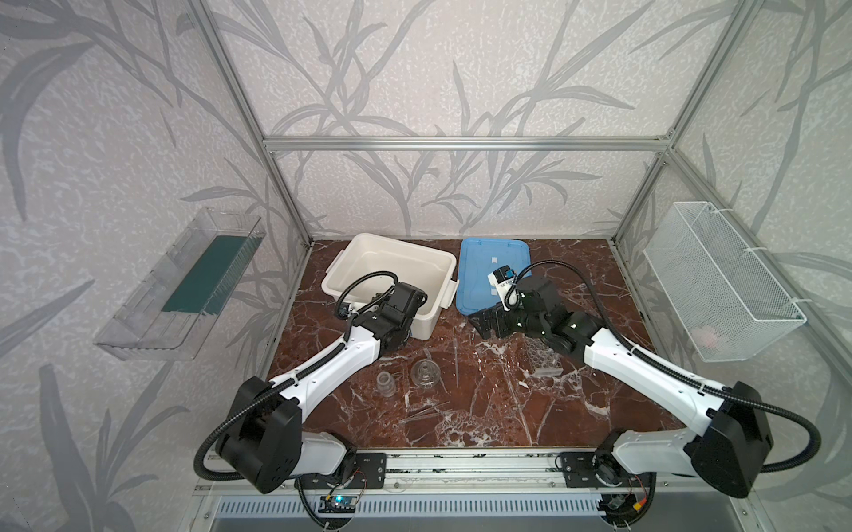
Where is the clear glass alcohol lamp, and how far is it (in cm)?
(425, 373), 84.7 cm
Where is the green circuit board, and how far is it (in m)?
(325, 502), 0.711 m
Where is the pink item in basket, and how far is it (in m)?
(707, 336), 0.739 m
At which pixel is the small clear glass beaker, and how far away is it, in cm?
(385, 383), 81.2 cm
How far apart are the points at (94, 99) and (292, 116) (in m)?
0.437
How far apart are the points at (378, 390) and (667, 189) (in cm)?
104.7
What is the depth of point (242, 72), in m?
0.830
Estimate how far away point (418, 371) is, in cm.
85.2
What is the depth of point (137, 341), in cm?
60.3
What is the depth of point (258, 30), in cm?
76.2
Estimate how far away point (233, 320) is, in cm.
86.7
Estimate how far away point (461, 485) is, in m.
0.741
